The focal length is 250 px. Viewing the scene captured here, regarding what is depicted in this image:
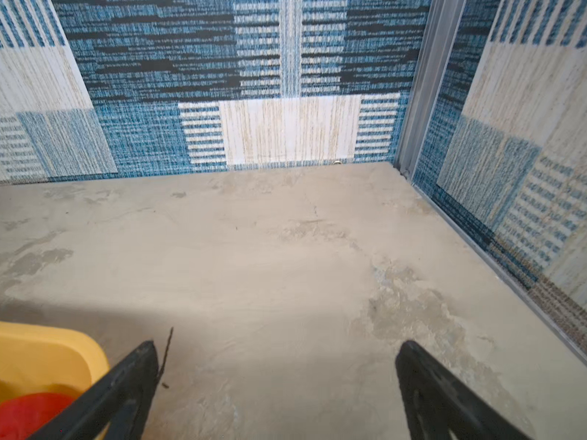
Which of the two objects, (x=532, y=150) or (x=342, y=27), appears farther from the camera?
(x=342, y=27)

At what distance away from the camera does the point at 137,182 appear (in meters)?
0.41

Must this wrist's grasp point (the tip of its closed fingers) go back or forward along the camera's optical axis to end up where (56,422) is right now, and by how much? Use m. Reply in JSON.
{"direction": "back", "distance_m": 0.039}

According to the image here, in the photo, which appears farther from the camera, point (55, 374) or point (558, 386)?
point (558, 386)

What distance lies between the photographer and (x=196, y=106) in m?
0.42

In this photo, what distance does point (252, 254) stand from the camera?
0.29 metres

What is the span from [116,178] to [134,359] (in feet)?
1.66

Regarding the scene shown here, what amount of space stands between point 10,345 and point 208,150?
1.264 ft

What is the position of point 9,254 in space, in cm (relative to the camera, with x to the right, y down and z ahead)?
(-34.4, 3.9, 27.8)

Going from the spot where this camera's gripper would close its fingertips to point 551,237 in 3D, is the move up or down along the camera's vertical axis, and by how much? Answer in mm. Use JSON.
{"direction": "up", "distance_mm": 32}

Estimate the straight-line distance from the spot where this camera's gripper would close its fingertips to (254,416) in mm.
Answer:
108

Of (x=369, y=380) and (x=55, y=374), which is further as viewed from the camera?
(x=369, y=380)

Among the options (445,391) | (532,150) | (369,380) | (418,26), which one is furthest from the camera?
(418,26)

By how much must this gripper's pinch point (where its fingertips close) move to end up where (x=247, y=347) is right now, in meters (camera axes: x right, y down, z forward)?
(-0.034, 0.049, 0.110)

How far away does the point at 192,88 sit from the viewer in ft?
1.34

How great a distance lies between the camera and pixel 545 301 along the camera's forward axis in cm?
29.4

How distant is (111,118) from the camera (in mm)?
416

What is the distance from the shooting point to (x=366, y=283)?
0.26m

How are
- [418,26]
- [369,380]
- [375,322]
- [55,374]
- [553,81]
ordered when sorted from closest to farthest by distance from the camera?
[55,374]
[369,380]
[375,322]
[553,81]
[418,26]

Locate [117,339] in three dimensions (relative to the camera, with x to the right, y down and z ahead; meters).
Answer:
(-0.152, 0.096, 0.205)

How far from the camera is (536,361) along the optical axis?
20.6 centimetres

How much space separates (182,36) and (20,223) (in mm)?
347

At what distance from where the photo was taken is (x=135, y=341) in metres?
0.20

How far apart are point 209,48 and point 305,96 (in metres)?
0.17

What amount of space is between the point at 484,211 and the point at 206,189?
16.25 inches

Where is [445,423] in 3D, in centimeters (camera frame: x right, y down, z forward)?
(4.3, 5.4, 7.4)

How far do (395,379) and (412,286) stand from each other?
0.09m
